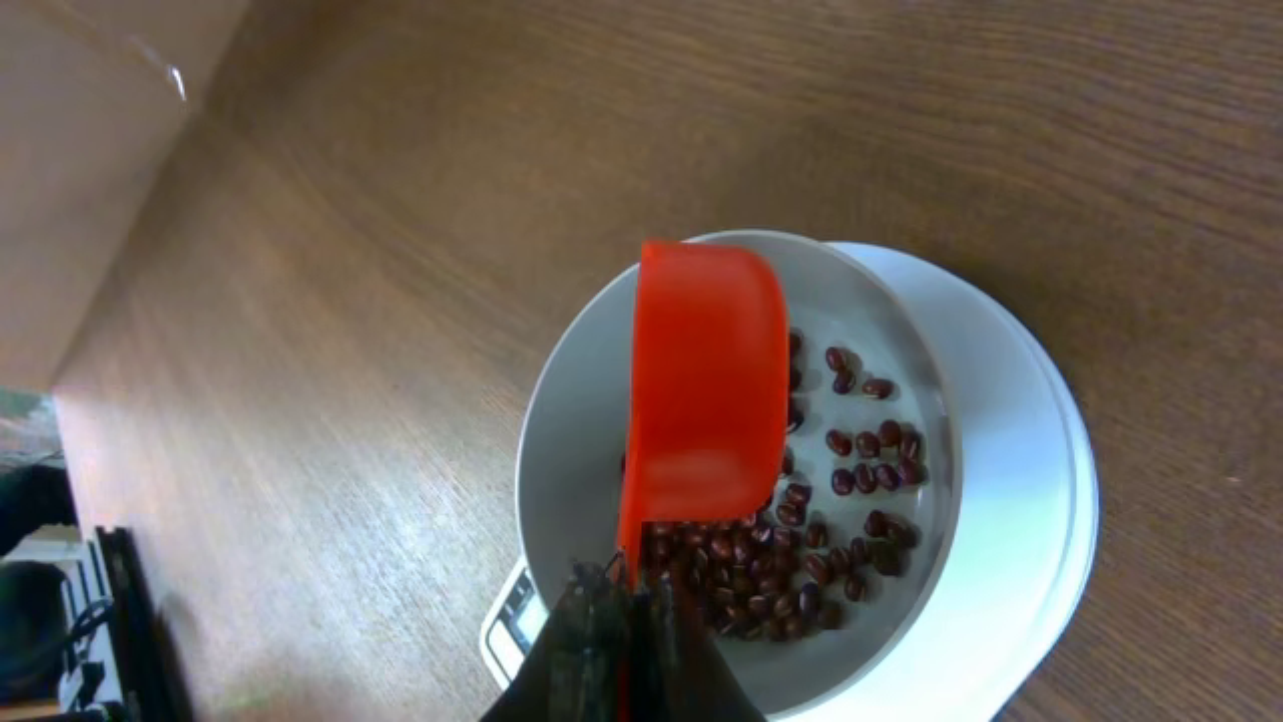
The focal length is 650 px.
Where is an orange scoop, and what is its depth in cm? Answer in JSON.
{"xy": [710, 321], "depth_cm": 10.9}
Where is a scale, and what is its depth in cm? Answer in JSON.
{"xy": [991, 622], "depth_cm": 15.9}
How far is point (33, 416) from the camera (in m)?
2.111
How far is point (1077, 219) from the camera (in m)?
0.205
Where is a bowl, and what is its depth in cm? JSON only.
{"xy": [844, 309], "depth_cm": 17.4}
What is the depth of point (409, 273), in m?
0.405
